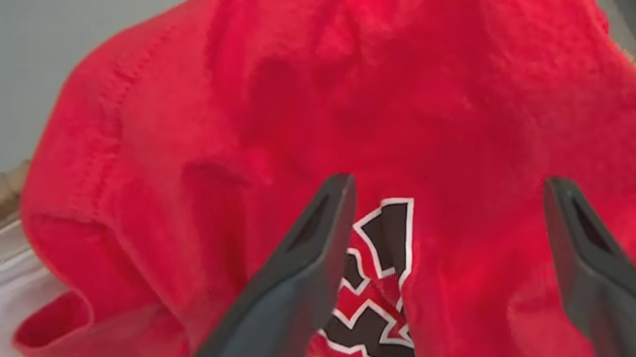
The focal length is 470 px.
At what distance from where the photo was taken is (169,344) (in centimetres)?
17.9

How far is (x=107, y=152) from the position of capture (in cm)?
13.7

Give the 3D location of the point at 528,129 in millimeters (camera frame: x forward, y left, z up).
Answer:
(143, -68, 16)

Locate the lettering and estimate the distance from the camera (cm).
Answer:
(389, 234), 19.3 cm

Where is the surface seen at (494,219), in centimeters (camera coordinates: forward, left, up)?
(16.5, -6.5, -1.5)

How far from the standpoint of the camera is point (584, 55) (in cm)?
12.9

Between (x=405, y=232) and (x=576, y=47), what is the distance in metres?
0.10

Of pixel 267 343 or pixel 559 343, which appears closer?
pixel 267 343

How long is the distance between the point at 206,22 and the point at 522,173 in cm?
10.9

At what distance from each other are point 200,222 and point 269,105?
39 mm

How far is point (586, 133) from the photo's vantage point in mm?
147

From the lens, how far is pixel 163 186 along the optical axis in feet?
0.45

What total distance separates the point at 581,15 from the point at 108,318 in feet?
0.54

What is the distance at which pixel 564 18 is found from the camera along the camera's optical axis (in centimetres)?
12.7

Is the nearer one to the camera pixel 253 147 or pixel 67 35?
pixel 253 147

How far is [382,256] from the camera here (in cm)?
20.5

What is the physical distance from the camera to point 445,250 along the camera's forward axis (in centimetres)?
17.6

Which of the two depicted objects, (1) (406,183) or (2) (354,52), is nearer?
(2) (354,52)
